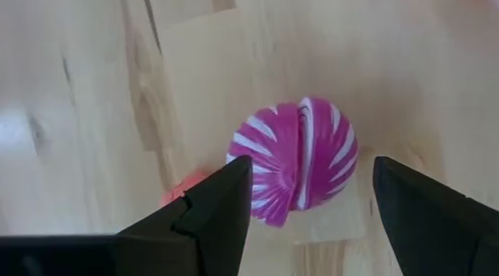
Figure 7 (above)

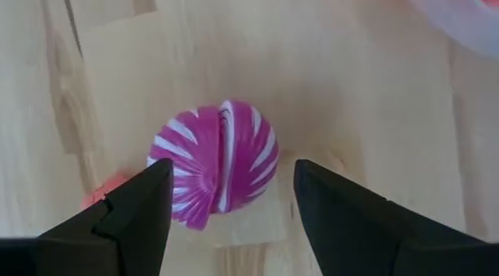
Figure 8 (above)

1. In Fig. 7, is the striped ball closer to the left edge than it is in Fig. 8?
no
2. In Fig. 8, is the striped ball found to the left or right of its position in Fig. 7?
left
